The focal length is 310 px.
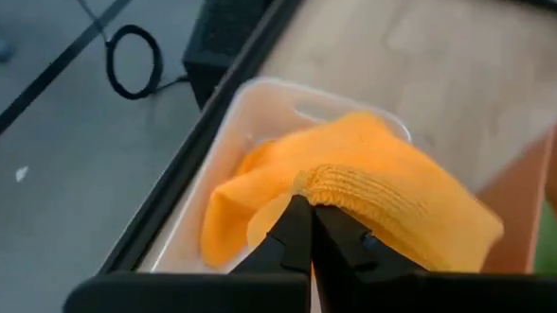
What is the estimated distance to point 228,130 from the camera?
22.4cm

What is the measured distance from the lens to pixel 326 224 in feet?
0.268

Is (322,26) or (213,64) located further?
(213,64)

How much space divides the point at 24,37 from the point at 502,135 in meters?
2.093

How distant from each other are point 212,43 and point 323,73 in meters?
0.430

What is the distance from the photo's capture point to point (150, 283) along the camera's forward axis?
1.38 inches

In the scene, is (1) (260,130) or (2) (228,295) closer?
(2) (228,295)

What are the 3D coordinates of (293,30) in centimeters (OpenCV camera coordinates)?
(1.8, -15.1, 37.0)

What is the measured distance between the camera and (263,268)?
2.38 inches

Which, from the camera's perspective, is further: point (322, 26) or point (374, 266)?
point (322, 26)

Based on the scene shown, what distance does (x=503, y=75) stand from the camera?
350mm

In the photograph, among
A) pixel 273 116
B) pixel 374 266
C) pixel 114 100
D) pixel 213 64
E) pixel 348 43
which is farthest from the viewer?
pixel 114 100

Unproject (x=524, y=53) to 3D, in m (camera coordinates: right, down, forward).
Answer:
(0.295, -0.124, 0.364)

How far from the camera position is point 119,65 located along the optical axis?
4.922 ft

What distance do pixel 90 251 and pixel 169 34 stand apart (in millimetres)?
1100

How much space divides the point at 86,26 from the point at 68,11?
0.162 m

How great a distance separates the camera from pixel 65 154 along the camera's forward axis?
4.324 feet

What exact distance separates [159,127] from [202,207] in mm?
1263

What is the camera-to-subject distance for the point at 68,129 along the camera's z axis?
1371mm

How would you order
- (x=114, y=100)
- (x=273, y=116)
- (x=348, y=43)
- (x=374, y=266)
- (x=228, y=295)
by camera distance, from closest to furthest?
(x=228, y=295) < (x=374, y=266) < (x=273, y=116) < (x=348, y=43) < (x=114, y=100)

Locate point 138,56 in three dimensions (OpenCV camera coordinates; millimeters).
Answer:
(-689, -495, 1522)

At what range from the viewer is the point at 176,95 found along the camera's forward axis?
4.724 ft

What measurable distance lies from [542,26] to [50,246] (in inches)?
59.20
